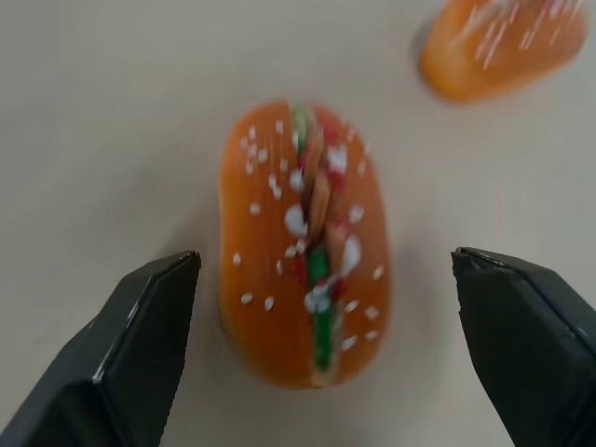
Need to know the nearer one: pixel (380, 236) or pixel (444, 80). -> pixel (380, 236)
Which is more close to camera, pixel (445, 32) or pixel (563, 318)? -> pixel (563, 318)
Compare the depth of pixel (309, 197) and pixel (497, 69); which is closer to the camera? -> pixel (309, 197)
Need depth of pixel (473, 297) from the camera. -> 8.6cm
